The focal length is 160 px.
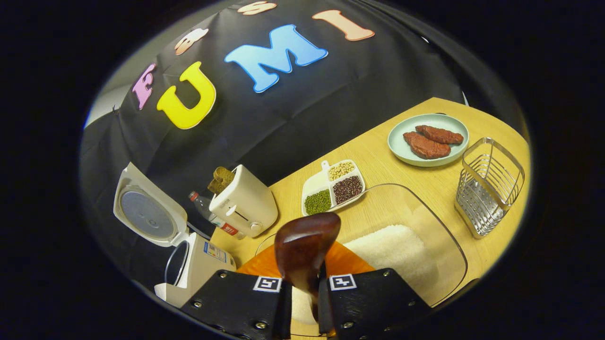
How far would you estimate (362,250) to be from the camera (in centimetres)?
17.6

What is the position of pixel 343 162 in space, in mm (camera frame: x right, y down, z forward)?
(107, -30, 399)

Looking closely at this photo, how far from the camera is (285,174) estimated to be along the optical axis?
0.65 metres

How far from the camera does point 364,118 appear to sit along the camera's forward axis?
0.53m

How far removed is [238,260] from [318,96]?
2.159 feet

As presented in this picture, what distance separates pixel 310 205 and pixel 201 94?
619 millimetres

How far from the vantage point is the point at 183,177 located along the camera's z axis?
1.920 ft

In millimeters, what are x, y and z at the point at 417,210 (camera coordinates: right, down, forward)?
(183, 70, 189)

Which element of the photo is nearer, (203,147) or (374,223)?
(374,223)

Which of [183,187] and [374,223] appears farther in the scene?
[183,187]

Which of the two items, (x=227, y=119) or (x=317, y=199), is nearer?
(x=317, y=199)

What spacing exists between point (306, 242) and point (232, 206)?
0.29 m

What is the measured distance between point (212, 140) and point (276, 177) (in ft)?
1.10

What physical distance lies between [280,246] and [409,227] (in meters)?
0.21

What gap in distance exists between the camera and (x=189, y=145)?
52.2 cm

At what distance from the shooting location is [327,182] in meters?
0.37

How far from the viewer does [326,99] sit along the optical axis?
0.50 metres

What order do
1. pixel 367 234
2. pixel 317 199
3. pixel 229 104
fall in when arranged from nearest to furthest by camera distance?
pixel 367 234 < pixel 317 199 < pixel 229 104

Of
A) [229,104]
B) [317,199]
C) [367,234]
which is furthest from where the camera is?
[229,104]

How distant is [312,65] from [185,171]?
2.514ft

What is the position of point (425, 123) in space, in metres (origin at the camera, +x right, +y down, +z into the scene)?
(0.328, -0.152, 0.290)

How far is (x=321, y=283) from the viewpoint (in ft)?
0.22

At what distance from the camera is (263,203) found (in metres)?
0.35
